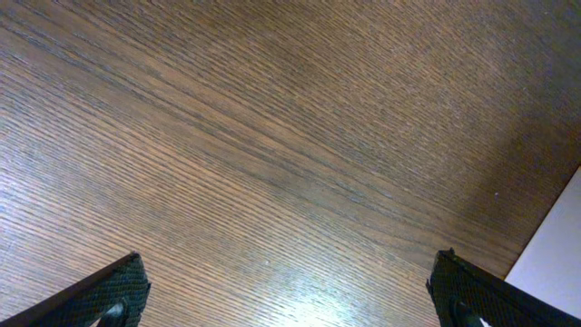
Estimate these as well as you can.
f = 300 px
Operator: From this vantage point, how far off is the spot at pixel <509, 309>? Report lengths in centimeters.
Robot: 6.3 cm
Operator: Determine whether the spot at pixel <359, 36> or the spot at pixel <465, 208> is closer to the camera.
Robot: the spot at pixel <359, 36>
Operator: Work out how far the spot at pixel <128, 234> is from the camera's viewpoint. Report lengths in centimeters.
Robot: 14.3 cm
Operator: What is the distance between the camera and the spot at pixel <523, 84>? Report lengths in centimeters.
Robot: 16.5 cm
